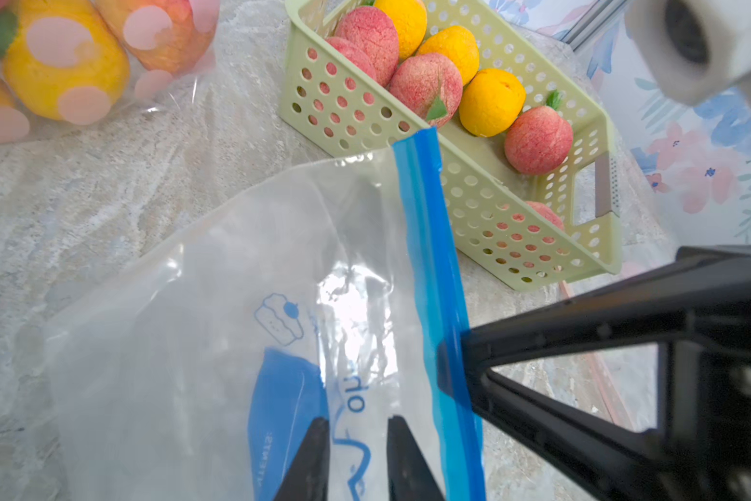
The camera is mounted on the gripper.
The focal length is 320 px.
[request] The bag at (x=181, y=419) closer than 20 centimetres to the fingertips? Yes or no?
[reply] yes
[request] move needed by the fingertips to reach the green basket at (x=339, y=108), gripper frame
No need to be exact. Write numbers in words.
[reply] one centimetre left, six centimetres up and nineteen centimetres forward
